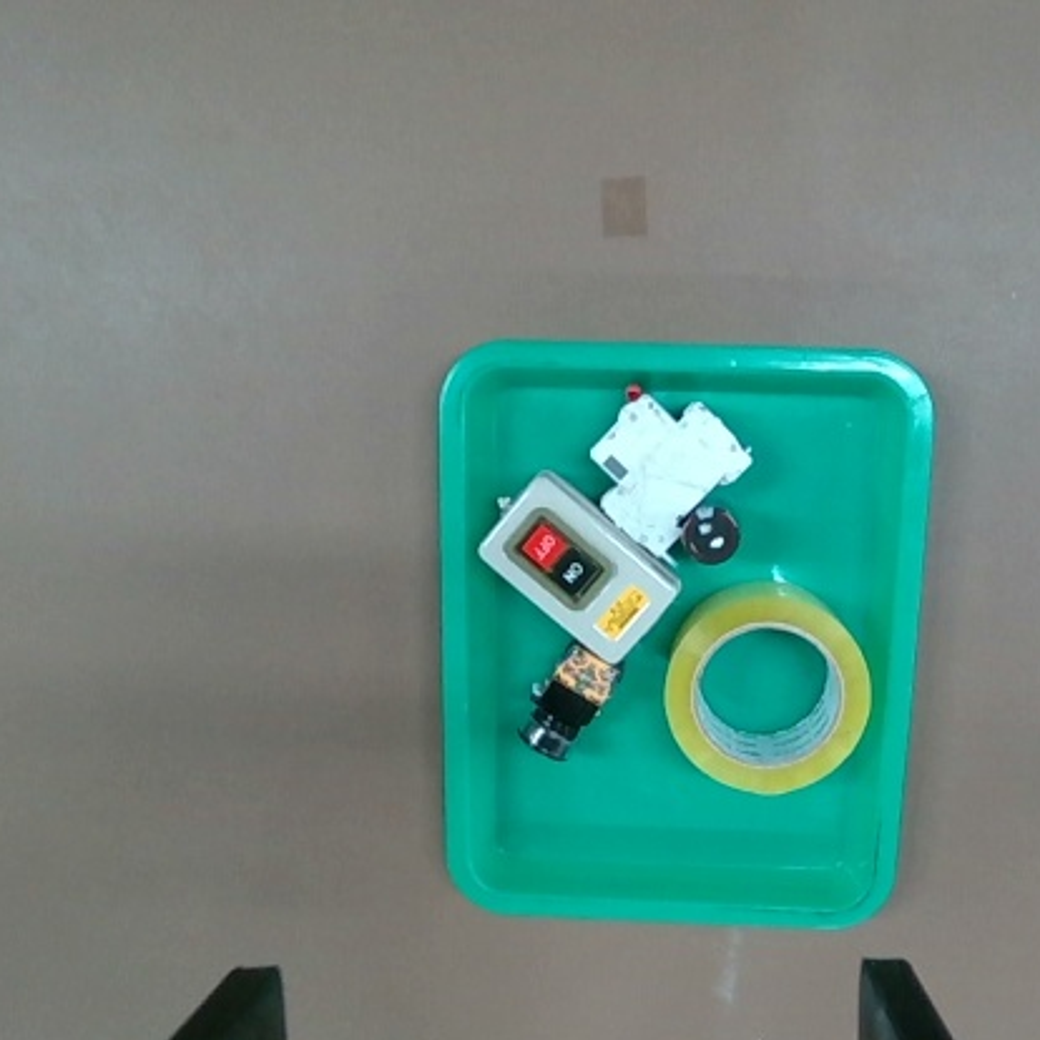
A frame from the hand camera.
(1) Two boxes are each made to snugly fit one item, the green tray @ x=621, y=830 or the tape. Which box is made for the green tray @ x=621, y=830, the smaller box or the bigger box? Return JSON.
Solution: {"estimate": "the bigger box"}
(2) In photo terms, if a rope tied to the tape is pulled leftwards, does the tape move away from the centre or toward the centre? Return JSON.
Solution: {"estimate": "toward the centre"}
